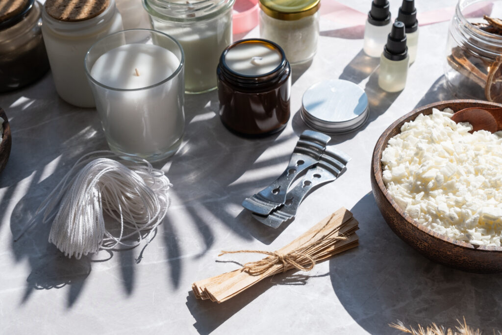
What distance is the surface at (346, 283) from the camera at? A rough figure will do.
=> 26 inches
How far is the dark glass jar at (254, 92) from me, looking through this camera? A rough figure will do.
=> 29 inches
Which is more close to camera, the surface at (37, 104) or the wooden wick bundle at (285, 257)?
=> the wooden wick bundle at (285, 257)
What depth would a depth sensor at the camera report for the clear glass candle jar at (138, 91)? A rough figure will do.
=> 28 inches
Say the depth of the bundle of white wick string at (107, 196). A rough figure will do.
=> 28 inches
